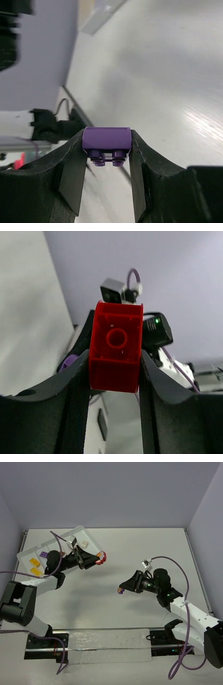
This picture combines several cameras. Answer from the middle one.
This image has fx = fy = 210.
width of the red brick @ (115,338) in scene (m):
0.03
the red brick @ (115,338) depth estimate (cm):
13
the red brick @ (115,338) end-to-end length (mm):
56
